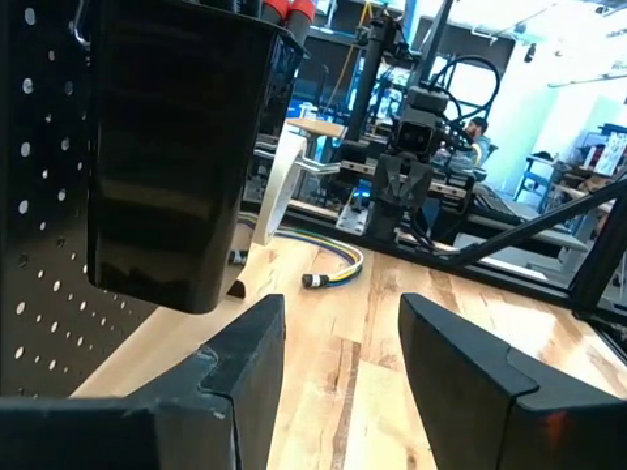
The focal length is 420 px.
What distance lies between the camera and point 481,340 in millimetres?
76

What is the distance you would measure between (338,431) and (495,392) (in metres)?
0.29

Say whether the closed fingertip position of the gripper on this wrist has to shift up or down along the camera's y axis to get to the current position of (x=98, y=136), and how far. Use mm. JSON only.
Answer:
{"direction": "up", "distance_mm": 64}

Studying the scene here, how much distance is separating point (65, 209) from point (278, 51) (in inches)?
5.47

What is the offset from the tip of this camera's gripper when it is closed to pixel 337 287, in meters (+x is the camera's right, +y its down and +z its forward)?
(0.023, 0.050, 0.451)

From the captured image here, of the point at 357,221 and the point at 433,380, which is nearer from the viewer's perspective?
the point at 433,380

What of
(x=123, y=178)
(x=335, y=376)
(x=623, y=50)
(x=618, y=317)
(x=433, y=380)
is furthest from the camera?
(x=623, y=50)

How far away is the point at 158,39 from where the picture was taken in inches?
6.46

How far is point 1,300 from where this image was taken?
19.3 centimetres

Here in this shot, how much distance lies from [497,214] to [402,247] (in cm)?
64.1

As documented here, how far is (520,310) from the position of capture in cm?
64.7

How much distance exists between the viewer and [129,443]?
0.118ft

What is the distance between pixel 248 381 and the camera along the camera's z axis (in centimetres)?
6.5

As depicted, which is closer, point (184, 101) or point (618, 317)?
point (184, 101)

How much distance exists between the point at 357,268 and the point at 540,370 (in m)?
0.55

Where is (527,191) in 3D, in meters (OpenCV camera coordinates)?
(2.302, -0.471, 4.565)

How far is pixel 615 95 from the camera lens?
14.576 feet

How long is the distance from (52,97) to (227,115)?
84 mm

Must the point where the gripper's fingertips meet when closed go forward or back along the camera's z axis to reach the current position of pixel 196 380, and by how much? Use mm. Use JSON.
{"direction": "back", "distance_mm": 48}

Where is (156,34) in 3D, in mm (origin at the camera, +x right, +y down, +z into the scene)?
(-61, -78, 164)

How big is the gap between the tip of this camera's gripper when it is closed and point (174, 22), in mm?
129

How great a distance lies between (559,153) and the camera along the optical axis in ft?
15.32

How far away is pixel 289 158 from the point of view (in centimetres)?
34.1

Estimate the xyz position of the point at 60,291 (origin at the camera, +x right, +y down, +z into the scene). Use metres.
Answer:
(-0.141, 0.032, 0.234)

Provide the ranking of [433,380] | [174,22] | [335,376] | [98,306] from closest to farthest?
[433,380] → [174,22] → [98,306] → [335,376]

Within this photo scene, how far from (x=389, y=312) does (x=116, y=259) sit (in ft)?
1.26

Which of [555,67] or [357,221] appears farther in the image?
[555,67]
